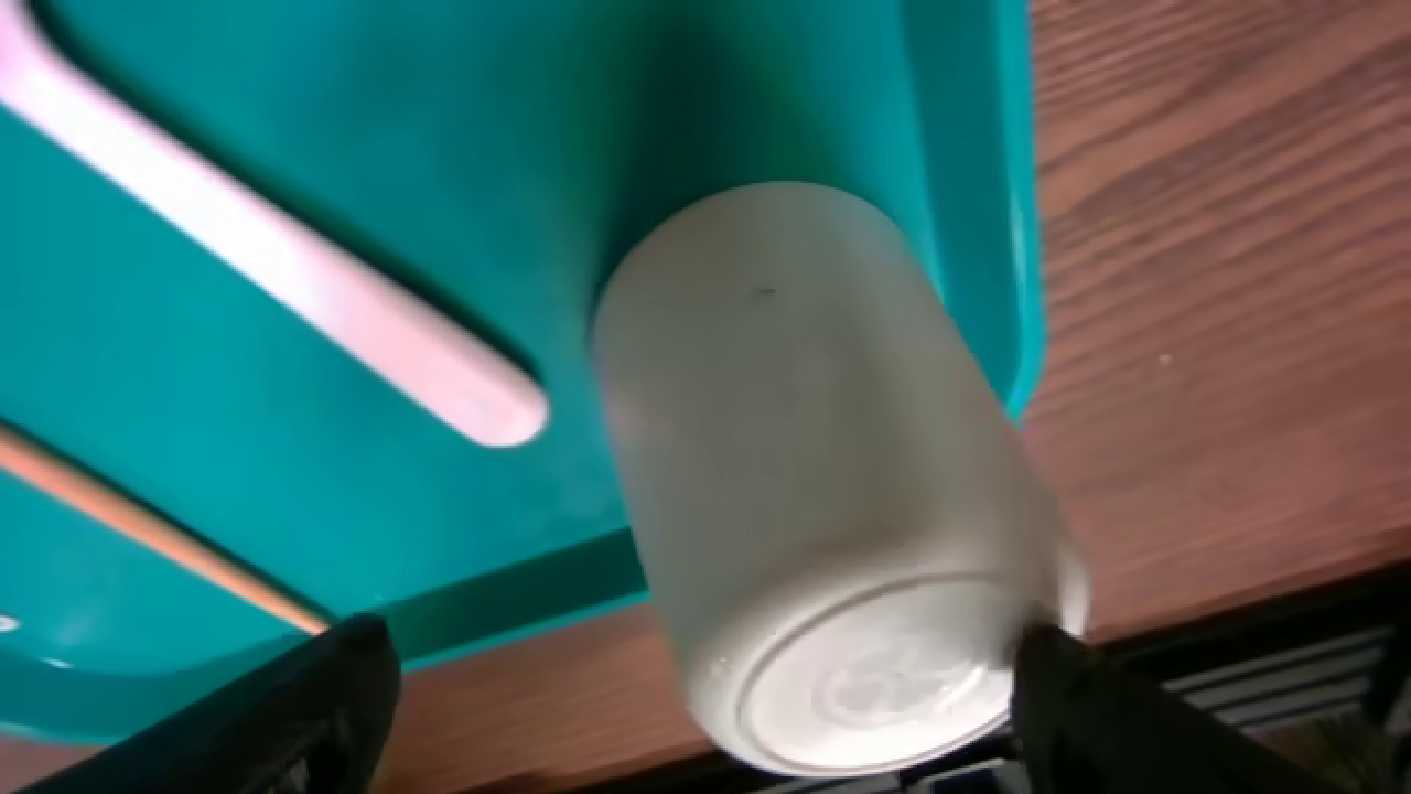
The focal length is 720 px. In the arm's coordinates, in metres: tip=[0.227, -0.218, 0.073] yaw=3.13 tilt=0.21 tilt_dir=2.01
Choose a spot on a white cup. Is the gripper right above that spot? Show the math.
White cup: pixel (854, 548)
Where the gripper would land: (700, 652)
Error right in the image ≈ 0.019 m
Error up in the image ≈ 0.018 m
Image right, in the arm's axes = (cos(yaw), sin(yaw)) = (cos(3.13), sin(3.13)) = (-1.000, 0.012)
Image up, in the arm's axes = (-sin(yaw), cos(yaw)) = (-0.012, -1.000)
Move = error right × image right + error up × image up = 0.019 × (-1.000, 0.012) + 0.018 × (-0.012, -1.000) = (-0.019, -0.018) m
Target = tip + move = (0.227, -0.218) + (-0.019, -0.018) = (0.208, -0.236) m
Distance to move = √((-0.019)² + (-0.018)²) = 0.026 m
Lined up (within 0.02 m)? 0.026 ≥ 0.02, so no
